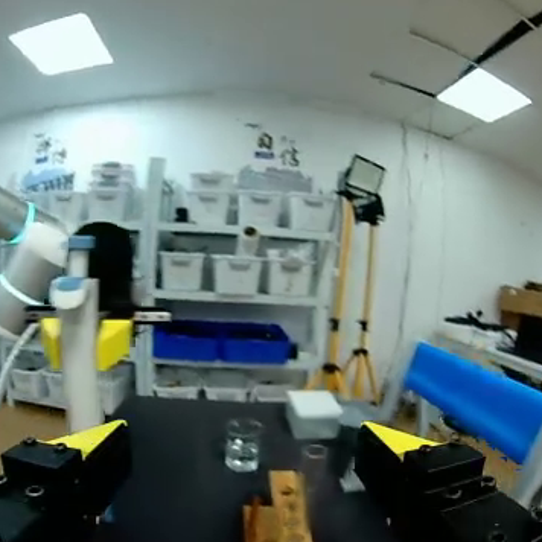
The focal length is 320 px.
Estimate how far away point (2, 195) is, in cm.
46.4
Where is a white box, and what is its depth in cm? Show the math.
Location: (183, 268)
Edge pixels: (162, 271), (201, 271)
Apparent span = 201 - 162 = 39 px
Real span ≈ 24.7 cm
Depth = focal length * real span / apparent span = 320 * 24.7 / 39 = 202.7 cm
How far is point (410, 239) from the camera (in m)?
2.474
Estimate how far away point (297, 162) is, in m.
2.362
